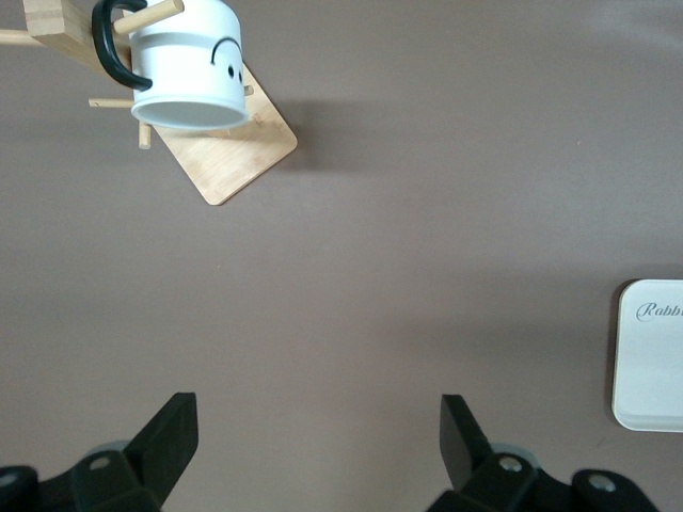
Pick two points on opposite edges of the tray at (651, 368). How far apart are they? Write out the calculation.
Actual span ≈ 22.2 cm
Edges: (646, 280), (646, 431)
Span in the image = 431 − 280 = 151 px
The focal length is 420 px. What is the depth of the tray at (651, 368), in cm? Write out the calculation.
Distance from the camera = focal length × actual span / span in the image = 420 × 22.2 / 151 = 61.7 cm
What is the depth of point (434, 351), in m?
0.611
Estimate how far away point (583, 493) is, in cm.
9.3
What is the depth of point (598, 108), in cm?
56.7
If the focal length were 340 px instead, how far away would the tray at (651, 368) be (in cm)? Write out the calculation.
Distance from the camera = focal length × actual span / span in the image = 340 × 22.2 / 151 = 50.0 cm
